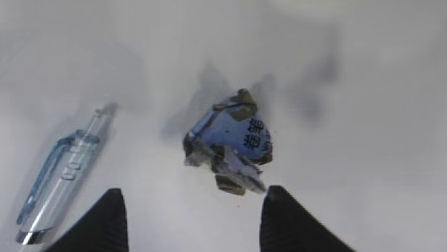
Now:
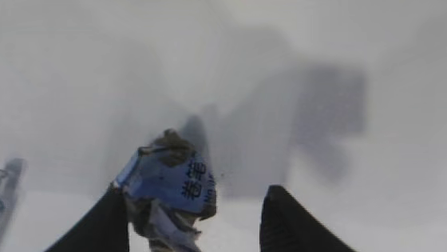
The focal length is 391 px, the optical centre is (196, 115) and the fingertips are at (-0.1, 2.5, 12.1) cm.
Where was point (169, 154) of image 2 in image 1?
[241, 109]
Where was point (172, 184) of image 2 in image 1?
[236, 136]
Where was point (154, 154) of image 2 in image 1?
[227, 109]
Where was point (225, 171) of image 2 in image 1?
[278, 129]
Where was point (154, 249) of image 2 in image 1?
[221, 186]
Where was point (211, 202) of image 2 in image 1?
[268, 151]
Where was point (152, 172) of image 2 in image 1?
[221, 125]
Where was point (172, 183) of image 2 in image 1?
[236, 135]
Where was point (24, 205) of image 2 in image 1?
[113, 141]
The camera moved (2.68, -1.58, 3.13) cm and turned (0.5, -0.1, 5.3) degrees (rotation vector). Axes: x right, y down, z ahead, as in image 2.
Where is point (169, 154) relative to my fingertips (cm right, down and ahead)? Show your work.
Same point in image 1: (241, 109)
Lens distortion: small
Without the rotation = (241, 109) rotated by (-0.5, 0.1, -5.3) degrees = (241, 108)
Disparity in x = 241 − 169 = 72 px
Pixels from centre = 241 − 196 = 45 px
Depth = (focal length × move right − pixels from centre × move ahead) ÷ disparity = (391 × 2.68 − 45 × 3.13) ÷ 72 = (1047.88 − 140.85) ÷ 72 = 907.03 ÷ 72 = 12.6 cm
Right of the camera = (x − centre x) × depth ÷ focal length = (169 − 196) × 12.6 ÷ 391 = -0.9 cm
Down from the camera = (y − centre y) × depth ÷ focal length = (154 − 115) × 12.6 ÷ 391 = 1.3 cm
From the fingertips = (right, down, depth) − fingertips = (-0.9, 1.3, 12.6) − (-0.1, 2.5, 12.1) = (-0.8, -1.2, 0.5) cm
Would the fingertips close on that exact spot? maybe
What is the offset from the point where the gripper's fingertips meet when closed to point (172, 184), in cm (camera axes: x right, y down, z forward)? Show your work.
Same point in image 1: (236, 136)
Lens distortion: small
Without the rotation = (236, 136) rotated by (-0.5, 0.1, -5.3) degrees = (239, 136)
Disparity in x = 239 − 172 = 67 px
Pixels from centre = 239 − 196 = 43 px
Depth = (focal length × move right − pixels from centre × move ahead) ÷ disparity = (391 × 2.68 − 43 × 3.13) ÷ 67 = (1047.88 − 134.59) ÷ 67 = 913.29 ÷ 67 = 13.6 cm
Right of the camera = (x − centre x) × depth ÷ focal length = (172 − 196) × 13.6 ÷ 391 = -0.8 cm
Down from the camera = (y − centre y) × depth ÷ focal length = (184 − 115) × 13.6 ÷ 391 = 2.4 cm
From the fingertips = (right, down, depth) − fingertips = (-0.8, 2.4, 13.6) − (-0.1, 2.5, 12.1) = (-0.7, -0.1, 1.5) cm
Would the fingertips close on that exact spot? no
